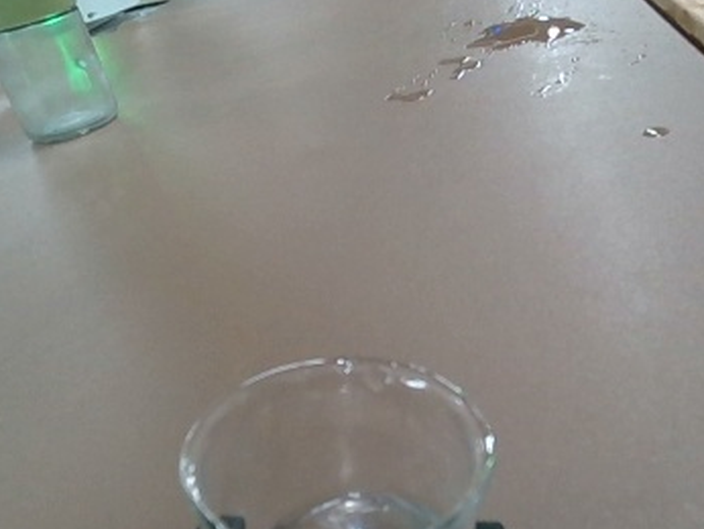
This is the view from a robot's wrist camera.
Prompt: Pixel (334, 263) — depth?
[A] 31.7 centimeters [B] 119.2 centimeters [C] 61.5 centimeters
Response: [A]

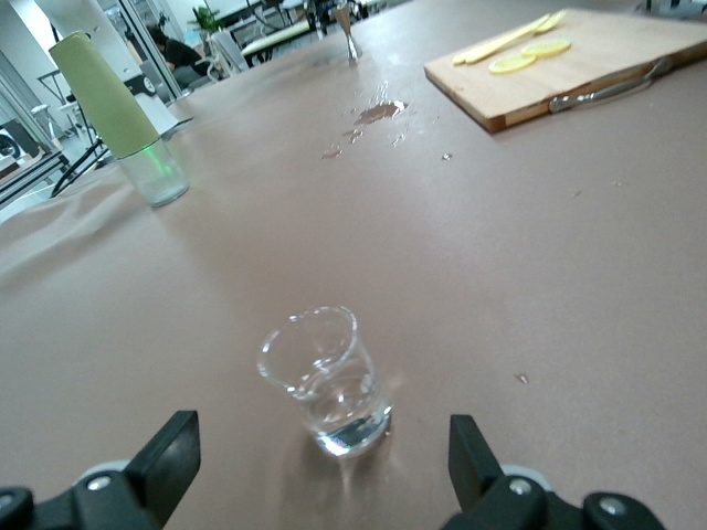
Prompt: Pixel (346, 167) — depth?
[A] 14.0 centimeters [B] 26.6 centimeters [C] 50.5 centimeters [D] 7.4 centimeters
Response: [C]

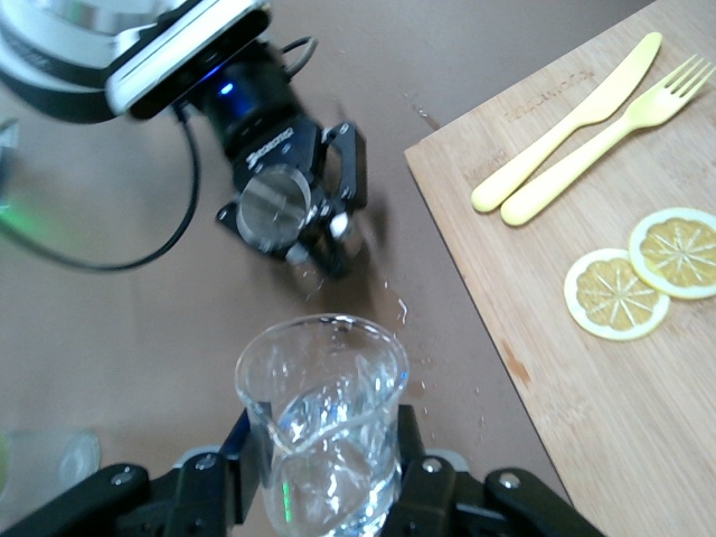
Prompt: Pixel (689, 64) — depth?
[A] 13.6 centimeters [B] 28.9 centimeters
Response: [B]

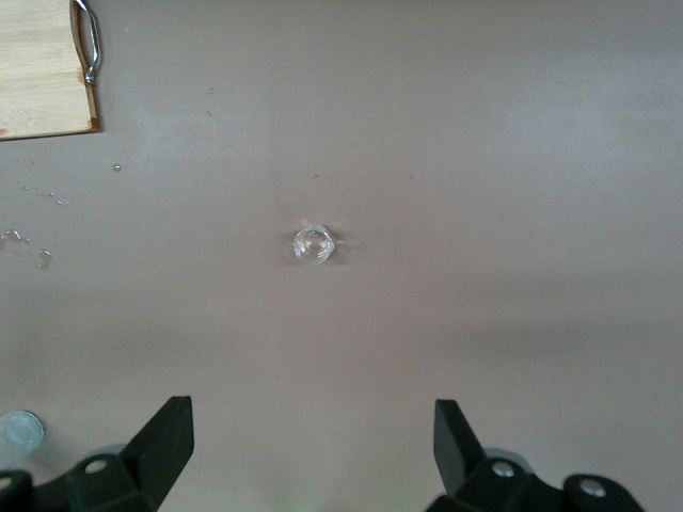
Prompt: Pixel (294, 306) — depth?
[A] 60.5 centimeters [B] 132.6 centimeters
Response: [A]

